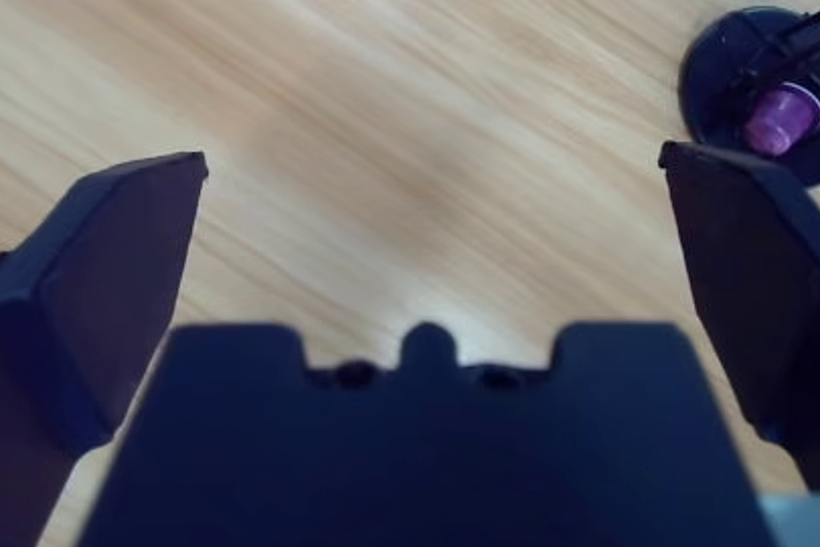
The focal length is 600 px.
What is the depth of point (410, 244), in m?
0.32
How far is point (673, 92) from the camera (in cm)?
34.9
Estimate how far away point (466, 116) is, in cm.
33.3
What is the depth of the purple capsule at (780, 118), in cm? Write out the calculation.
Actual size ~ 3.2 cm
Endpoints: (763, 94), (799, 143)
Apparent size = sqrt((799 - 763)**2 + (143 - 94)**2) = 61 px
Distance from the camera = focal length * actual size / apparent size = 600 * 3.2 / 61 = 31.5 cm
